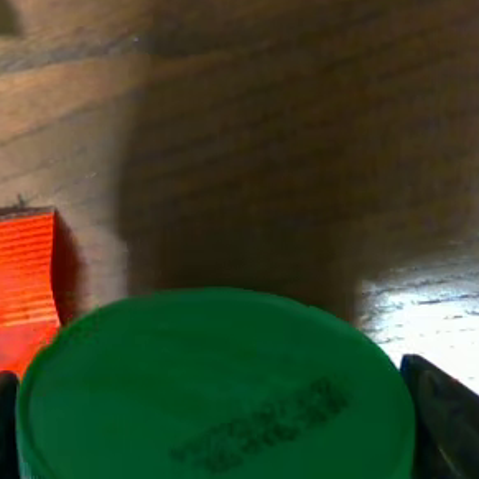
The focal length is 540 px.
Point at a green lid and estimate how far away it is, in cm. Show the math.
Pixel: (213, 402)
Edge pixels: (18, 402), (410, 402)
Size in the image = 410 − 18 = 392 px
Physical size ≈ 5.9 cm
Depth = focal length × physical size / size in the image = 540 × 5.9 / 392 = 8.1 cm
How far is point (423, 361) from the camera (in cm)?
9.1
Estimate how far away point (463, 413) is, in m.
0.073
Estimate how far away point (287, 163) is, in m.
0.113
